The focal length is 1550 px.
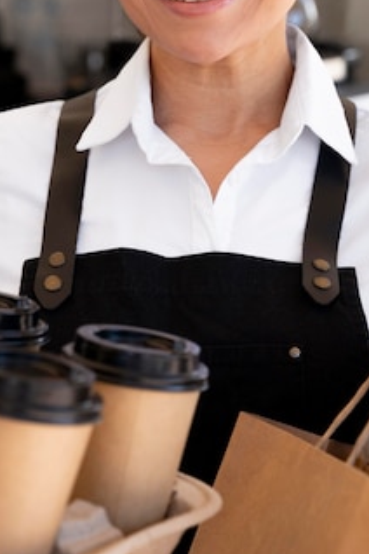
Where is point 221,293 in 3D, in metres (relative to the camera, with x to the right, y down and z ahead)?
(0.03, 0.01, 1.38)

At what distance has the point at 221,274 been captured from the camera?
1.38m

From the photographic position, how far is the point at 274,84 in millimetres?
1466

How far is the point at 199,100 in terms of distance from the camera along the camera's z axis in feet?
4.75

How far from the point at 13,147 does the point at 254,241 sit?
0.82ft

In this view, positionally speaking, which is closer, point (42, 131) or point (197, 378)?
point (197, 378)

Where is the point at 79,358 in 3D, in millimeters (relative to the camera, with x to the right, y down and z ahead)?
(-70, 54, 1027)

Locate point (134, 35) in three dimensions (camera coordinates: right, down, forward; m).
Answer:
(-0.09, -0.45, 2.86)

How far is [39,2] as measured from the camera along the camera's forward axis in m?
5.77

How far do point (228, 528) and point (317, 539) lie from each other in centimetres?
11

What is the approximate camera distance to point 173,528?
1027 millimetres

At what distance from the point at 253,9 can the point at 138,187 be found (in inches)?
7.9

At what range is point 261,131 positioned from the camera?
1.45 meters

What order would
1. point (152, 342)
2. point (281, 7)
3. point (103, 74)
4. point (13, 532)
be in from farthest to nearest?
point (103, 74) → point (281, 7) → point (152, 342) → point (13, 532)

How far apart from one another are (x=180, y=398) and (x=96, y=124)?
49cm

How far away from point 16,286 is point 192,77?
25 cm

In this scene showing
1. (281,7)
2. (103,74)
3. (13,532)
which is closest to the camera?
(13,532)

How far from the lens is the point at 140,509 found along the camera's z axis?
3.39 feet

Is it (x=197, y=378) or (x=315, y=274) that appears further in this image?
(x=315, y=274)

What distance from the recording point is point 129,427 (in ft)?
3.31

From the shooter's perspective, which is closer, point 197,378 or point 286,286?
point 197,378

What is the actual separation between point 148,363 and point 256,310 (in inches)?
14.9

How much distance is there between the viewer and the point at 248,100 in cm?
145
